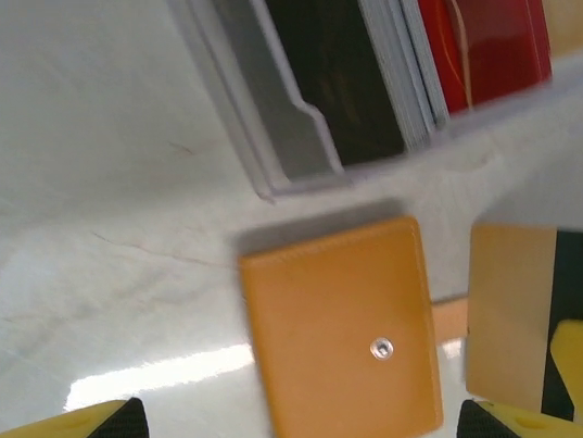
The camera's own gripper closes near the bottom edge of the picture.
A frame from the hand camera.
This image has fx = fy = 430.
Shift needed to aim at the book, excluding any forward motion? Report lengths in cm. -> right by 2.3, then up by 7.0
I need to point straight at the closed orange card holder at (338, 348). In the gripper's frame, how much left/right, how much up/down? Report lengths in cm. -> right by 1.6, then down by 3.7
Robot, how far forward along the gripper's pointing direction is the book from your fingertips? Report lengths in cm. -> 5.3
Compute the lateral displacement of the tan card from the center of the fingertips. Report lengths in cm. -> right by 9.9
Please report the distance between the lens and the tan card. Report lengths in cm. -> 18.4
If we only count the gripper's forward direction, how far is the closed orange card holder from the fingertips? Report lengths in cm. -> 7.5
